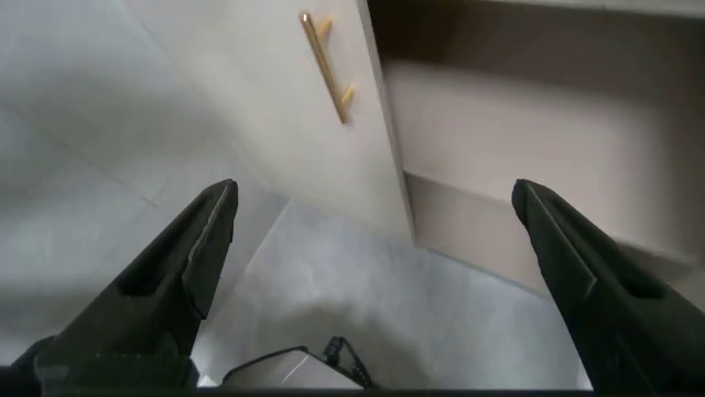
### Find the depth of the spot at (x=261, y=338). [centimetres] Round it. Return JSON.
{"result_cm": 93}

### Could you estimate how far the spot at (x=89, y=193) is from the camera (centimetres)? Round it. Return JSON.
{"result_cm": 60}

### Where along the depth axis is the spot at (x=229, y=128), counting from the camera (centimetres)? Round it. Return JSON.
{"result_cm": 71}

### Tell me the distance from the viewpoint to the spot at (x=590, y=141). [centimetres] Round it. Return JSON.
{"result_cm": 54}

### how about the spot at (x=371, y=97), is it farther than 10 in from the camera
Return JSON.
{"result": true}

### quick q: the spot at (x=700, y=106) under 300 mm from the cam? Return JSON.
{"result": false}

